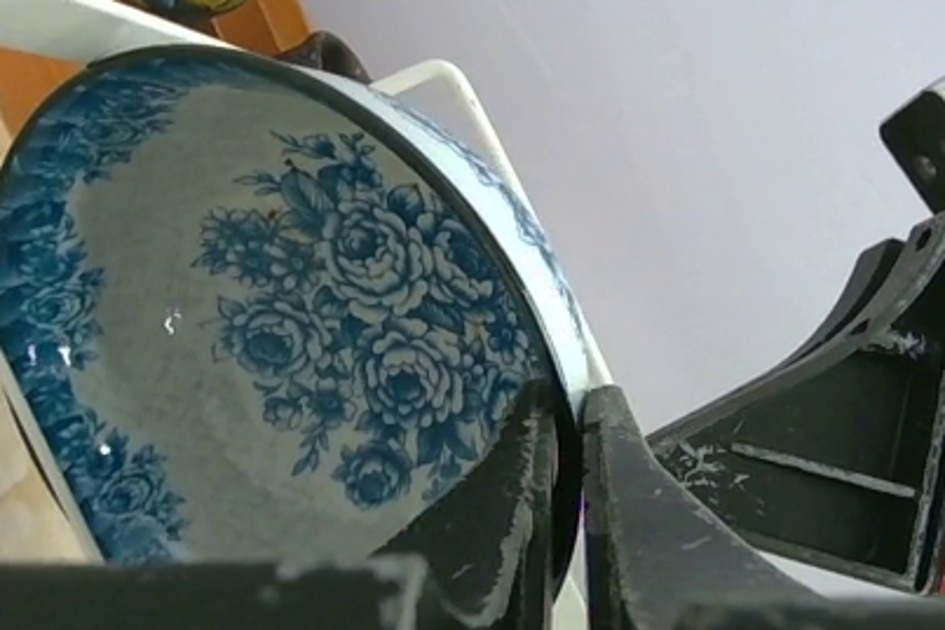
Determine how far the end effector tips are from the blue floral bowl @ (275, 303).
Answer:
6.5 cm.
